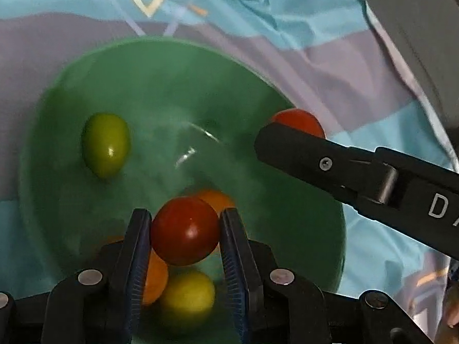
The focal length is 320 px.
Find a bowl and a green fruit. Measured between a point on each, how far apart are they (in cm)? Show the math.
Bowl: at (194, 109), depth ≈ 26.2 cm
Green fruit: at (105, 137), depth ≈ 20.7 cm
Difference across the image ≈ 6.4 cm
Depth difference = 26.2 − 20.7 = 5.5 cm
Total distance = √(difference across the image² + depth difference²) = √(6.4² + 5.5²) = 8.4 cm
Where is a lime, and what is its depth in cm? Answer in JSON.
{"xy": [188, 299], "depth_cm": 16.8}
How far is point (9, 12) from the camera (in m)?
0.237
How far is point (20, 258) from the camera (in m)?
0.154
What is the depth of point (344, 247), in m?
0.182
